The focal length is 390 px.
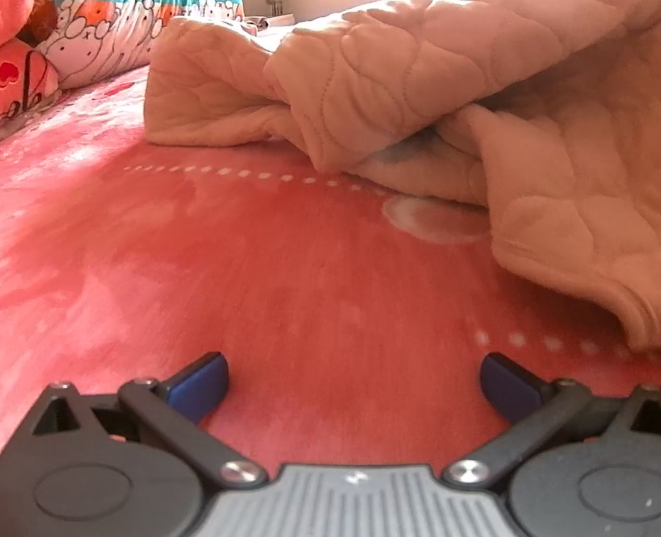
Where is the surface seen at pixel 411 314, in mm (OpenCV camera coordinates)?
(33, 19, 158)

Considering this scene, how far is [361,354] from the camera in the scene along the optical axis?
145 millimetres

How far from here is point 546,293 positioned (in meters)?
0.16

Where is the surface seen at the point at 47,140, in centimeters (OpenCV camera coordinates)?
(-41.1, -18.2, 42.7)

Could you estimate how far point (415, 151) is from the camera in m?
0.22

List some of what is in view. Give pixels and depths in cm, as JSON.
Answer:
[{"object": "red bed cover", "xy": [254, 267], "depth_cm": 18.9}, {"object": "teal patterned quilt", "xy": [134, 2], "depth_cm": 59.5}, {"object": "peach quilted garment", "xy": [540, 111], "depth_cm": 19.1}]

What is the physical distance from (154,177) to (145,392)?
0.789ft

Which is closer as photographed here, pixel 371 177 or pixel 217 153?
pixel 371 177

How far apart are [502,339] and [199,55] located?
30.3cm

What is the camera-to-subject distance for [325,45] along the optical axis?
0.614 ft

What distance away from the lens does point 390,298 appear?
0.17 meters

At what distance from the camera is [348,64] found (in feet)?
0.61

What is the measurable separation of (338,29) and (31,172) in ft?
1.26

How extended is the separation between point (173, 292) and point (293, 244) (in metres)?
0.07

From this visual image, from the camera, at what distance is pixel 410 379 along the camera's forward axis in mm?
134

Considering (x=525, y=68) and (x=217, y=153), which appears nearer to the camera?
(x=525, y=68)

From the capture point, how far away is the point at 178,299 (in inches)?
6.88

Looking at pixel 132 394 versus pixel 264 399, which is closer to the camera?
pixel 132 394
